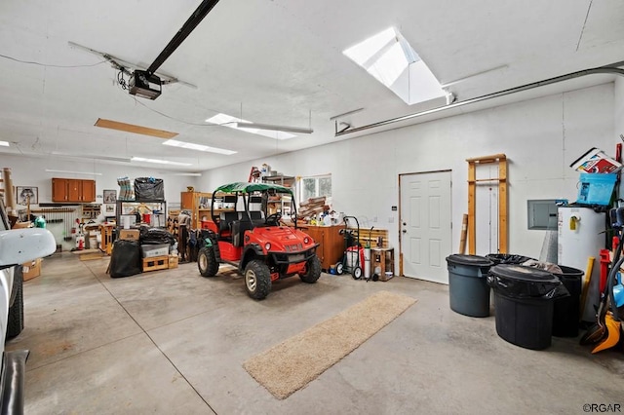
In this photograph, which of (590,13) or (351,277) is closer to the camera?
(590,13)

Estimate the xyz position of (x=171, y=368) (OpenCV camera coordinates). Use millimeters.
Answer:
(-1268, 1452, 2295)

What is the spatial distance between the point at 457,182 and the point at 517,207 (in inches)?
37.8

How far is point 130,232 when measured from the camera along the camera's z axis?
5520 mm

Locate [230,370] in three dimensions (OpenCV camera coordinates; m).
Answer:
(-0.72, 1.45, 2.27)

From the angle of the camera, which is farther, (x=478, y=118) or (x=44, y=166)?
(x=44, y=166)

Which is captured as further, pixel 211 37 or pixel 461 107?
pixel 461 107

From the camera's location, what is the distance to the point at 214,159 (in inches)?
349

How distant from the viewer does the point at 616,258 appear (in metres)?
2.40

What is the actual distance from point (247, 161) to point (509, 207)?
774 centimetres

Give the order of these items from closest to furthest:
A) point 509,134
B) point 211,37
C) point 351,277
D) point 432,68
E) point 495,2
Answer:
1. point 495,2
2. point 211,37
3. point 432,68
4. point 509,134
5. point 351,277

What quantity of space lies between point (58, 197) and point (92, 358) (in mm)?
9165

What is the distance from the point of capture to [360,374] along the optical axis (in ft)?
7.32

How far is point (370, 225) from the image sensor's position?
19.2 ft

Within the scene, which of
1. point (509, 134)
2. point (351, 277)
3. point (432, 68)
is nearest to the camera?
point (432, 68)

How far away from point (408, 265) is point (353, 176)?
234 cm

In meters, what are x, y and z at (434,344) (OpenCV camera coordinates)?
(1.30, 1.46, 2.71)

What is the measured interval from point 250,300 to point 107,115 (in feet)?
13.8

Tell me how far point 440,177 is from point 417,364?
350cm

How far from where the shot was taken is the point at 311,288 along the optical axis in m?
4.52

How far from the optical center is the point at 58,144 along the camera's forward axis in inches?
259

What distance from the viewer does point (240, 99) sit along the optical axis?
13.1 ft

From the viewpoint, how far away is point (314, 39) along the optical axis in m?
2.53
